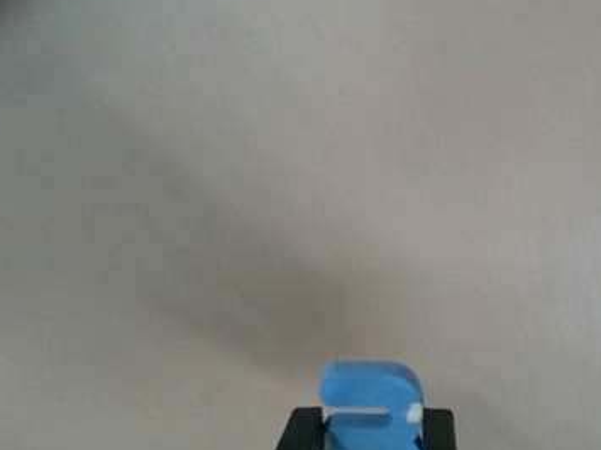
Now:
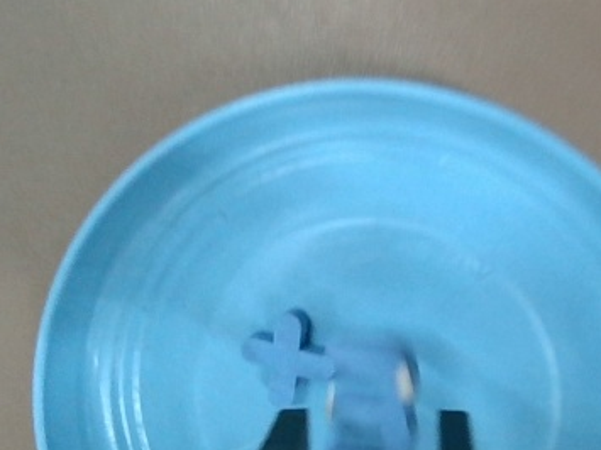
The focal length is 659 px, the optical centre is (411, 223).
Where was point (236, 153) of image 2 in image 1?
out of view
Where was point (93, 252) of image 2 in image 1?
out of view
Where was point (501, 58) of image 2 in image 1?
out of view
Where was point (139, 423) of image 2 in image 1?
out of view
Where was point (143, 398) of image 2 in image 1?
out of view
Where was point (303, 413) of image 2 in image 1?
on the gripper
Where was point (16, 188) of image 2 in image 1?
out of view
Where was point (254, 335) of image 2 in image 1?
out of view
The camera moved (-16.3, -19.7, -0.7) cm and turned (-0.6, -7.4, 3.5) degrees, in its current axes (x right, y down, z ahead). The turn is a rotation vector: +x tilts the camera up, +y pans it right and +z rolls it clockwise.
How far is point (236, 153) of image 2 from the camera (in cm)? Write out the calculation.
Match in image 1: out of view, so can't triangulate
Estimated depth ≈ 19.1 cm
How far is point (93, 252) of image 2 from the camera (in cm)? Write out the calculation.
Match in image 1: out of view, so can't triangulate
Estimated depth ≈ 19.3 cm
